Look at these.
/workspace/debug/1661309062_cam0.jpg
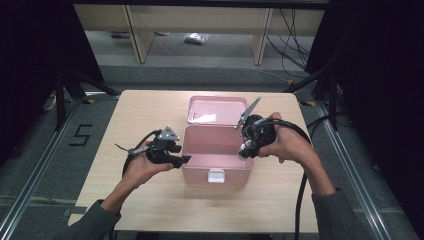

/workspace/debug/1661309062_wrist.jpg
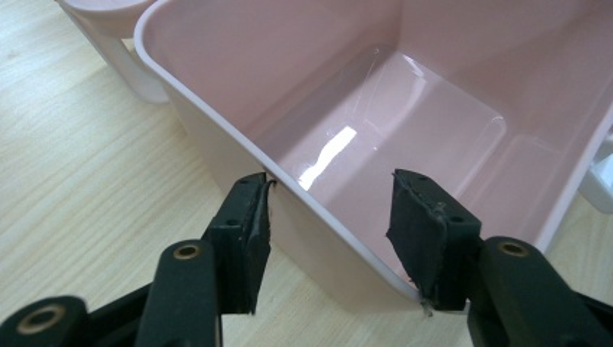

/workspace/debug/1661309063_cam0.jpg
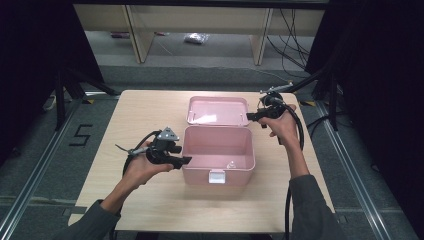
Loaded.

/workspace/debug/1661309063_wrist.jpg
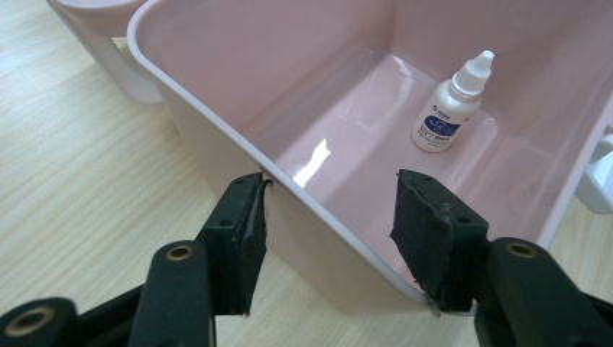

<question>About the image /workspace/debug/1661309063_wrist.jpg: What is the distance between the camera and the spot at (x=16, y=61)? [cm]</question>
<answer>26.7 centimeters</answer>
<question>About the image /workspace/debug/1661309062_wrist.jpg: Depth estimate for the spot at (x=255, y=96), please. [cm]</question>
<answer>22.7 centimeters</answer>
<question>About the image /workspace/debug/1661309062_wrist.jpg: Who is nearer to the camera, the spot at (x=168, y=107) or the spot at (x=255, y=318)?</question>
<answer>the spot at (x=255, y=318)</answer>
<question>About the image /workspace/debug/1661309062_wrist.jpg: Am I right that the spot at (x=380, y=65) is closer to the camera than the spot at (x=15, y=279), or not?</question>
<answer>no</answer>
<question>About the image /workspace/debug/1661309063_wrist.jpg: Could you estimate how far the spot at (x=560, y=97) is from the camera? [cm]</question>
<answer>20.8 centimeters</answer>
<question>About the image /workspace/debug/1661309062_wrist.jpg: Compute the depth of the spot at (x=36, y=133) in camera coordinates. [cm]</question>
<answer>24.4 centimeters</answer>
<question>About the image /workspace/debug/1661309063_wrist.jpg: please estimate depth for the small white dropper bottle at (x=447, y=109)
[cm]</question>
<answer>21.1 centimeters</answer>
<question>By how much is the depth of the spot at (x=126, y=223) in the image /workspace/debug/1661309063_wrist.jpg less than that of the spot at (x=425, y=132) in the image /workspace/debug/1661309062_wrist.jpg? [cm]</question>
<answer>4.3 centimeters</answer>
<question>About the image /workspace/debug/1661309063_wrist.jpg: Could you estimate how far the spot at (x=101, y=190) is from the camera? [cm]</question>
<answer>21.9 centimeters</answer>
